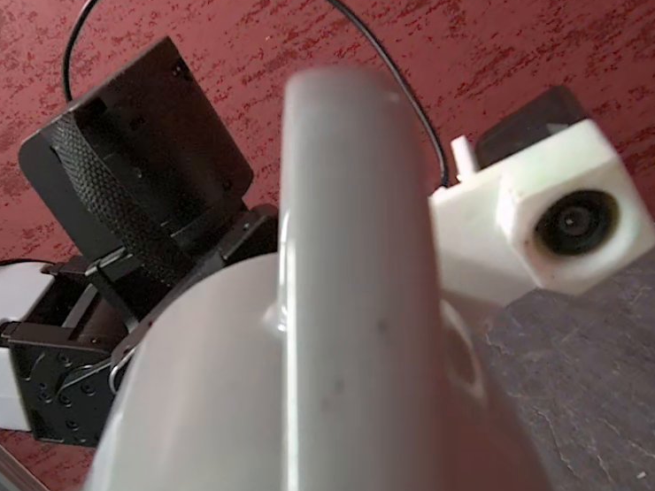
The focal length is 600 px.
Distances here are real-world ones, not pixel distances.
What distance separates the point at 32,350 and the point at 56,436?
0.135 ft

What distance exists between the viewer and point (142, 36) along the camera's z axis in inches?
21.86

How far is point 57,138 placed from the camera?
21.5 cm

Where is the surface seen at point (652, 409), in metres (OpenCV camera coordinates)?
(0.244, 0.117, 0.451)

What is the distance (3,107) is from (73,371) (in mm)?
424

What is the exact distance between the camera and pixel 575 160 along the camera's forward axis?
0.151 m

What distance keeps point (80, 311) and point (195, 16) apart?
37.6 centimetres

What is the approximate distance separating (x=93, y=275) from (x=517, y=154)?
0.544 feet

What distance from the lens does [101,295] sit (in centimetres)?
24.5

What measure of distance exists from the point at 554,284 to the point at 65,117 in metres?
0.167

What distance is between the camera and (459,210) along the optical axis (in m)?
0.162

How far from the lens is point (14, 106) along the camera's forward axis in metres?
0.569

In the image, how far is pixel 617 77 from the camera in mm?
616

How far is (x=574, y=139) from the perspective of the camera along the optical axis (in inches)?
6.10

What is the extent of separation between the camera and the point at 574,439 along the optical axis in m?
0.463

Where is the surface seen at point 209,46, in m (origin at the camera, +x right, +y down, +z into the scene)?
(-0.111, -0.170, 0.565)

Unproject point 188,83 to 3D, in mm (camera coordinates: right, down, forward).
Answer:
(-50, -53, 216)
